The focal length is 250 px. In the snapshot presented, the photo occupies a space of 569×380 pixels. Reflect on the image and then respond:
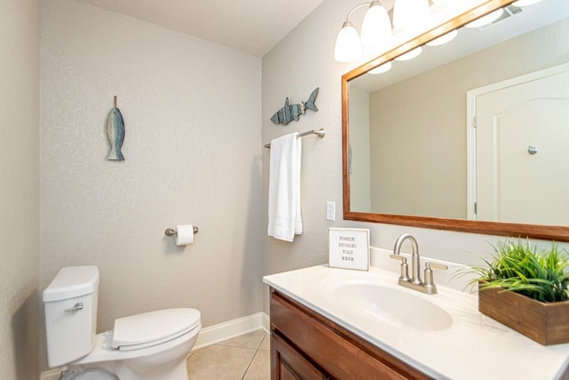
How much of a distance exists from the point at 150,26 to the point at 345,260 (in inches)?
80.1

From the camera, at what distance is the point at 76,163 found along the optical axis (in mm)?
1572

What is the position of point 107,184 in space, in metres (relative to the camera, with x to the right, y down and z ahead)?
(-1.16, -0.03, 1.66)

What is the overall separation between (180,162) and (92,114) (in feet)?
1.93

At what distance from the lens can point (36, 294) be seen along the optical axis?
1370 millimetres

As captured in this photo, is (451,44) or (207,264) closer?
(451,44)

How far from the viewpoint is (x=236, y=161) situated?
7.04 feet

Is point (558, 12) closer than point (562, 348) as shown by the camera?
No

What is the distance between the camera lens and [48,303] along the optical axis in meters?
1.11

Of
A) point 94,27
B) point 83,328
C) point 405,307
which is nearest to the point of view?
point 405,307

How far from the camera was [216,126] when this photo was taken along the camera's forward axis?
205cm

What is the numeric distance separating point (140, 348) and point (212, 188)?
1.12m

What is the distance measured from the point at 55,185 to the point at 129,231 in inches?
19.2

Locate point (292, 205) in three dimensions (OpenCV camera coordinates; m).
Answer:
(0.05, 0.10, 1.71)

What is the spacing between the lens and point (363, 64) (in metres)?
1.34

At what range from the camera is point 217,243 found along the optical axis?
205 cm

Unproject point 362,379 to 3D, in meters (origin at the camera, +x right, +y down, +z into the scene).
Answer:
(0.21, 0.51, 0.69)

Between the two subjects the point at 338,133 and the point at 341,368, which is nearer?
the point at 341,368

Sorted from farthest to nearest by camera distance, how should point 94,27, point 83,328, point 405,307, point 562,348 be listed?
point 94,27 → point 83,328 → point 405,307 → point 562,348

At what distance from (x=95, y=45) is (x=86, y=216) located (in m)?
1.09

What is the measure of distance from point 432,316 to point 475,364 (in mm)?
353

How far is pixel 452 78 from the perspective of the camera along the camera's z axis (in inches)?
40.2

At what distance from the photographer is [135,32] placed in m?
1.76
